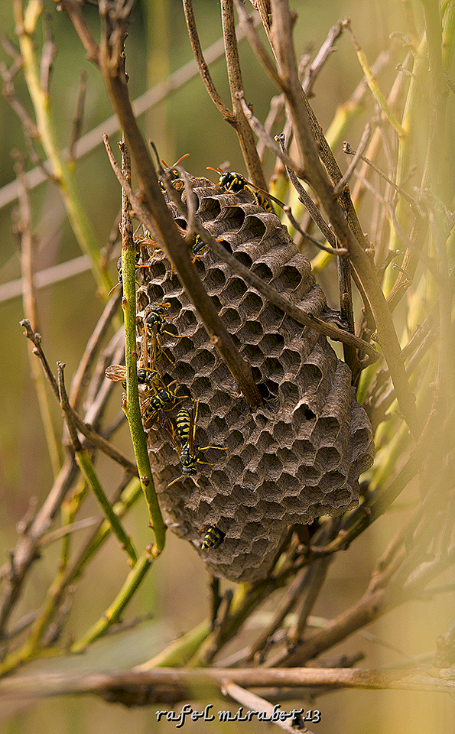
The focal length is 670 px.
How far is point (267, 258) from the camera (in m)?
0.13
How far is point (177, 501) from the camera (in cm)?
15.2
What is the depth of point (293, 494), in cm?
13.8
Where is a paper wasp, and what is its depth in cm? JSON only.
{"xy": [190, 444], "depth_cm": 14.0}
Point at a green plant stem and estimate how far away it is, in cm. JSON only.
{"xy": [133, 373], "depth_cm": 12.5}
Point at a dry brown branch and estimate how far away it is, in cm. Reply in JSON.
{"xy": [183, 261], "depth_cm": 10.8}
